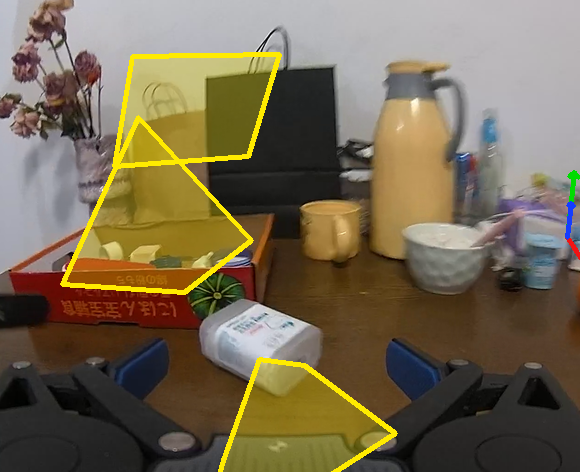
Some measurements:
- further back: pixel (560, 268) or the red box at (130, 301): pixel (560, 268)
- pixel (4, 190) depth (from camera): 84.4 cm
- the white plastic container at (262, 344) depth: 24.3 cm
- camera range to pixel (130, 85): 72.0 cm
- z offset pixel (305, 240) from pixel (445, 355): 26.5 cm
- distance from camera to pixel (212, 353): 26.6 cm
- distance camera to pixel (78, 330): 33.3 cm
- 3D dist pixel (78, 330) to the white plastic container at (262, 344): 24.4 cm
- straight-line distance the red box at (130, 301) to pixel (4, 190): 96.3 cm
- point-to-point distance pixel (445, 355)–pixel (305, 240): 30.7 cm
